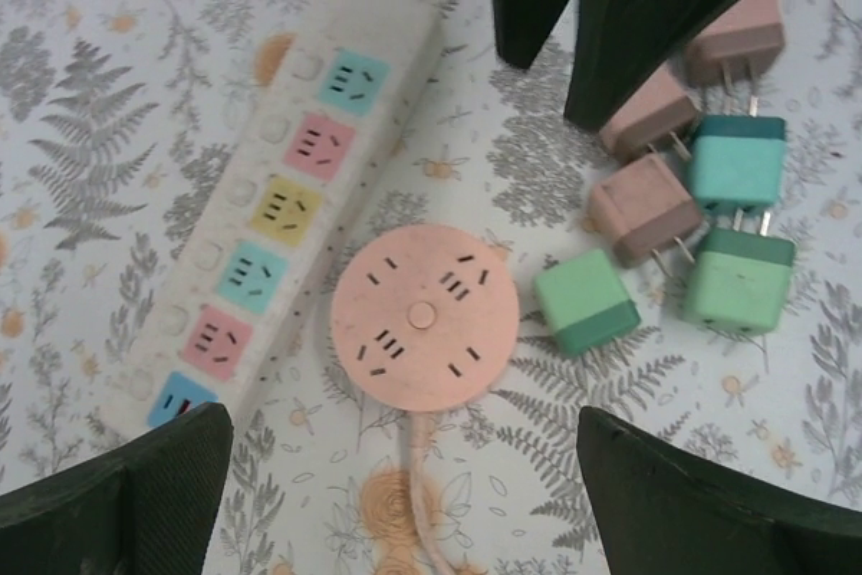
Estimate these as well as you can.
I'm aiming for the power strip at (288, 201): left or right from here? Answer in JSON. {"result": "left"}
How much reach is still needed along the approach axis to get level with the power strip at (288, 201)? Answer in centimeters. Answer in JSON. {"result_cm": 18.6}
